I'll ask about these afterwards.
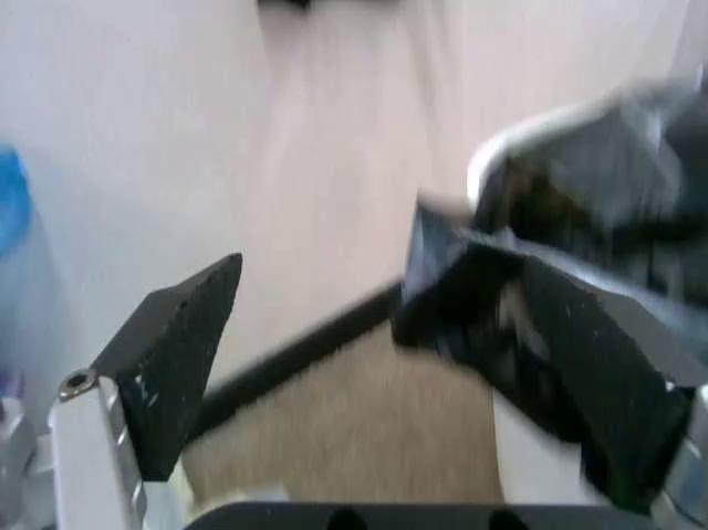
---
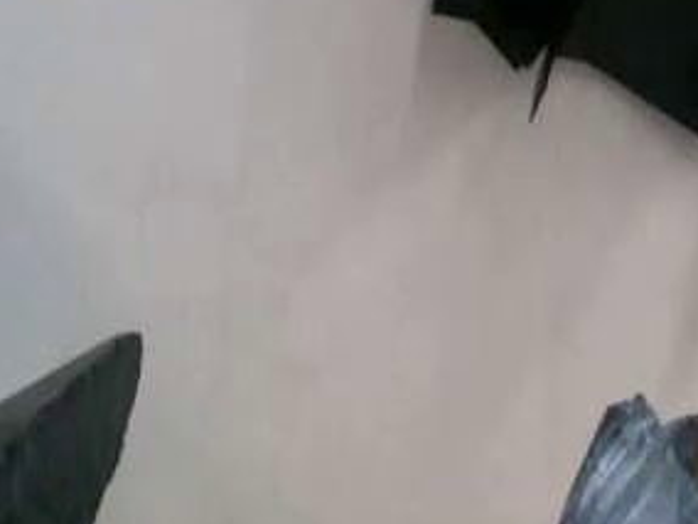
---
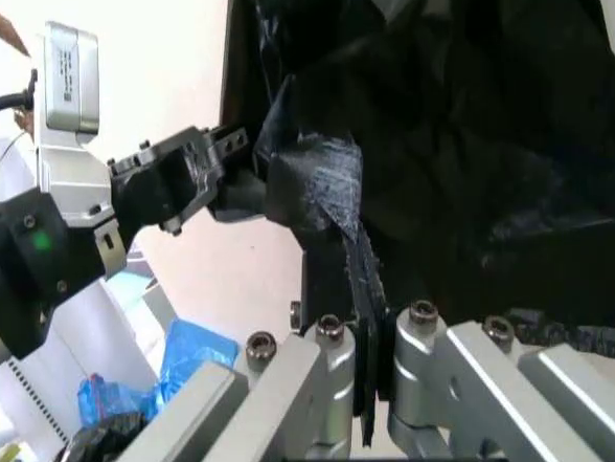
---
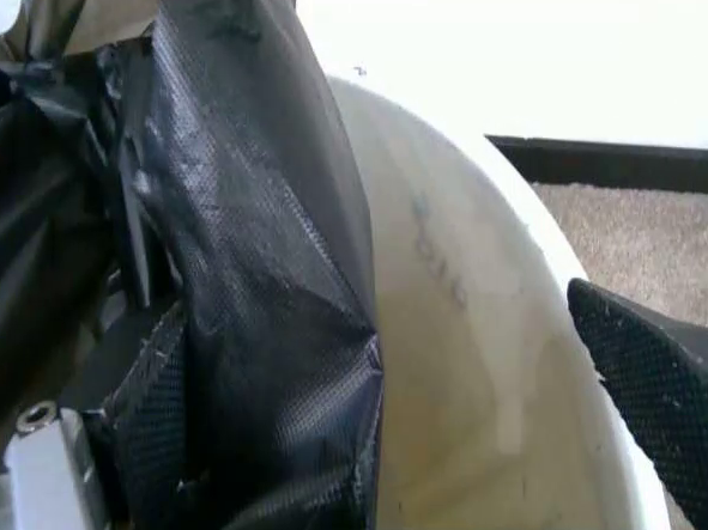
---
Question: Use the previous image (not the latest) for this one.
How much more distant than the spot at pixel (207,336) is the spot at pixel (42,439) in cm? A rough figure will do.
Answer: around 36 cm

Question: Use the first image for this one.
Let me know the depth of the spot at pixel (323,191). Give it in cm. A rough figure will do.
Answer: around 53 cm

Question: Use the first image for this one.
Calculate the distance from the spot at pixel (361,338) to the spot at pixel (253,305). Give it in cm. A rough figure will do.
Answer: around 20 cm

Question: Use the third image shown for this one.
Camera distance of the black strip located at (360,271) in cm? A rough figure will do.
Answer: around 12 cm

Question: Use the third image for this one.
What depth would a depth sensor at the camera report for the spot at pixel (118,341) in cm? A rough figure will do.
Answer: around 117 cm

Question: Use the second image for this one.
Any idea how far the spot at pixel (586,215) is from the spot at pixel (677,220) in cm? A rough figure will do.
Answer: around 6 cm

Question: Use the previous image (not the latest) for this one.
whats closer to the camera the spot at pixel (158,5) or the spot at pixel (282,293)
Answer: the spot at pixel (158,5)

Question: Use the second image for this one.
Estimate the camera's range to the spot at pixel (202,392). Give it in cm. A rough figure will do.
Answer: around 52 cm

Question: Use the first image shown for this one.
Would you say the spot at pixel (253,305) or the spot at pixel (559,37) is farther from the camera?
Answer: the spot at pixel (559,37)

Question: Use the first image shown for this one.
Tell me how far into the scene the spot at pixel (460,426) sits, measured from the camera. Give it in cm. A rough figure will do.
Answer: around 49 cm

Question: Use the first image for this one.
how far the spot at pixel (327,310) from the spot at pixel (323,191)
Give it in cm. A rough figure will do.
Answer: around 15 cm

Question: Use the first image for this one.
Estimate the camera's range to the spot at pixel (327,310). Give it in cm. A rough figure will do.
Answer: around 58 cm

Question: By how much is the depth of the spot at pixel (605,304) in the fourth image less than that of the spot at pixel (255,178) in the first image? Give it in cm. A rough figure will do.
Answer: 38 cm

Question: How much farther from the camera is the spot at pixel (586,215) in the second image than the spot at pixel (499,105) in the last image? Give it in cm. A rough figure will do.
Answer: 7 cm

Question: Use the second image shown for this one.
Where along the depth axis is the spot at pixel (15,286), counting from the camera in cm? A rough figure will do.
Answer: around 47 cm

